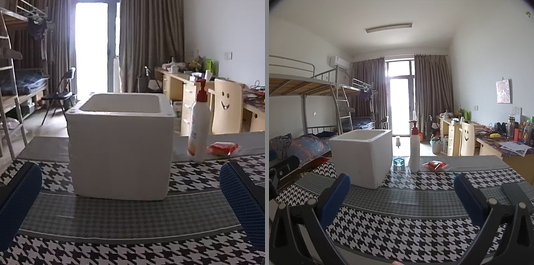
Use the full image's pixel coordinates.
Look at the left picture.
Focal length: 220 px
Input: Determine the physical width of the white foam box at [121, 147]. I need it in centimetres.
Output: 16.8 centimetres
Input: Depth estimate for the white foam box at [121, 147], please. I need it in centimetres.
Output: 33.5 centimetres
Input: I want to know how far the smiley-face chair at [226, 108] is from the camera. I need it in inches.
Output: 51.9 inches
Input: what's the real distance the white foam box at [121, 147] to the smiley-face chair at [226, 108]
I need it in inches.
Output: 46.3 inches
